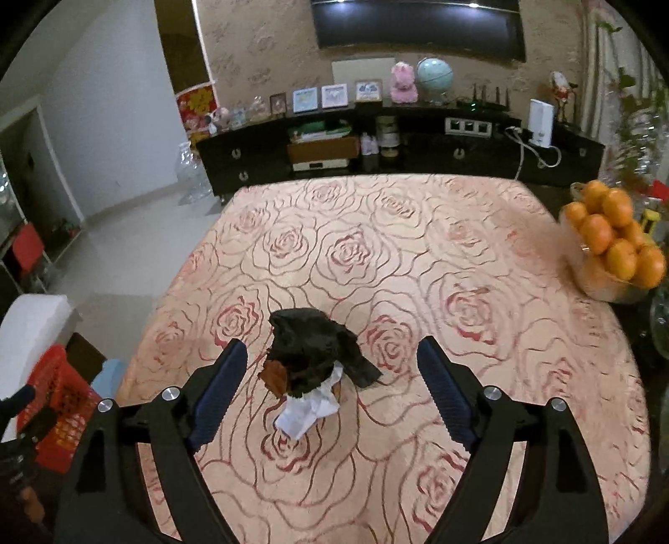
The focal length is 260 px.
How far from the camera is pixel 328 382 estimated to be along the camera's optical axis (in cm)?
19.4

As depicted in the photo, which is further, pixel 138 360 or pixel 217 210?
pixel 217 210

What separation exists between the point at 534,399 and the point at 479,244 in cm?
22.0

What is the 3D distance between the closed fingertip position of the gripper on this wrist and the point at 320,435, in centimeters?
10.7

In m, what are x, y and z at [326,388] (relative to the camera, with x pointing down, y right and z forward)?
(0.088, -0.005, 0.190)

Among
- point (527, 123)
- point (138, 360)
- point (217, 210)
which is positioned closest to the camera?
point (138, 360)

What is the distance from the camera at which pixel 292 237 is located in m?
0.380

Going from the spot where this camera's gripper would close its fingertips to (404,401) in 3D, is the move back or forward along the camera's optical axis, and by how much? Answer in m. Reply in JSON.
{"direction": "forward", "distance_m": 0.063}

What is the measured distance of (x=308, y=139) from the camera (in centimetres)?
117.4

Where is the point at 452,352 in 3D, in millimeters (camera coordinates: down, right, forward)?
(72, 113, 216)

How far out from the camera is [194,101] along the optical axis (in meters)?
1.312

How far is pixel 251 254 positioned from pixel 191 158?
5.356 feet

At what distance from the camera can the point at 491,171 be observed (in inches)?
39.82

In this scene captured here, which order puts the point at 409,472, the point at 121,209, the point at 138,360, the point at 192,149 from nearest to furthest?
the point at 409,472
the point at 138,360
the point at 192,149
the point at 121,209

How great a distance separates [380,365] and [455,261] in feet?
0.550

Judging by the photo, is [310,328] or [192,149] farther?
[192,149]

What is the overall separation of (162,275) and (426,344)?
1.284m

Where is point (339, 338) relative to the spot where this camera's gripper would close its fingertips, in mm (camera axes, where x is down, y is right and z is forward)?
(12, 5, 70)

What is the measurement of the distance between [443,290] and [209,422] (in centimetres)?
26.3

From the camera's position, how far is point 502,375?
0.187 m

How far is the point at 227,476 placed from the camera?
0.513ft

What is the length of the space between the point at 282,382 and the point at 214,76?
1906mm

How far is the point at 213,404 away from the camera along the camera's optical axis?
0.075m

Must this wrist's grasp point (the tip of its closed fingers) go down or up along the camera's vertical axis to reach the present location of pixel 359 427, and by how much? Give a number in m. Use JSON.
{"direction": "down", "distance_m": 0.086}

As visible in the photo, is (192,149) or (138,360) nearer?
(138,360)

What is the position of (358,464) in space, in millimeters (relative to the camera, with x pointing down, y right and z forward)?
(145, 20, 160)

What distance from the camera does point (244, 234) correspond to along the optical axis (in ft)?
1.341
